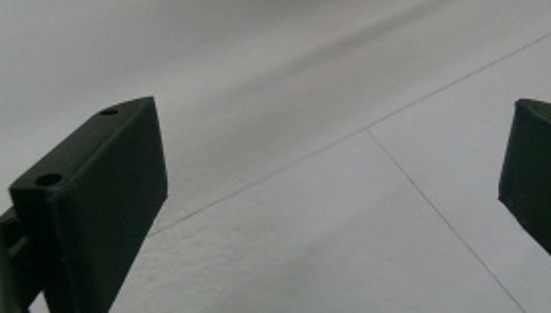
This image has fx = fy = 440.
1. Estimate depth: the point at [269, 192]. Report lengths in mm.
~163mm.
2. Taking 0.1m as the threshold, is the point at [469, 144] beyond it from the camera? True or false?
True.
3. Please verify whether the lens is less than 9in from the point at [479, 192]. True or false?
True.
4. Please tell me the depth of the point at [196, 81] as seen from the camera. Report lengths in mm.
~195mm.
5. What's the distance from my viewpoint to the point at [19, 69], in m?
~0.20m.
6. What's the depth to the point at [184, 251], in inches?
~6in.
